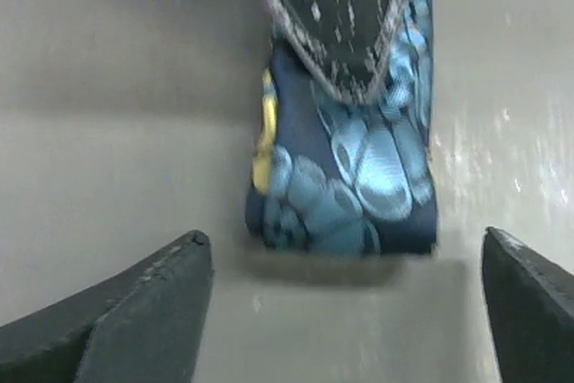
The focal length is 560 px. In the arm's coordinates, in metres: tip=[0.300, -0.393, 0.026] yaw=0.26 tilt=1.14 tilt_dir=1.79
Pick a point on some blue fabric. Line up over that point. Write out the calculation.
Blue fabric: at (350, 190)
Spot straight below the gripper: (343, 245)
Error right in the picture ≈ 0.001 m
Error up in the picture ≈ 0.010 m
Picture right, in the arm's axes = (cos(yaw), sin(yaw)) = (cos(0.26), sin(0.26)) = (0.966, 0.257)
Picture up, in the arm's axes = (-sin(yaw), cos(yaw)) = (-0.257, 0.966)
Move = error right × picture right + error up × picture up = 0.001 × (0.966, 0.257) + 0.010 × (-0.257, 0.966) = (-0.002, 0.010) m
Goal = tip + move = (0.300, -0.393) + (-0.002, 0.010) = (0.298, -0.383) m
Length of the move = √((-0.002)² + 0.010²) = 0.010 m
Lined up to begin with (within 0.02 m)? 0.010 < 0.02, so yes
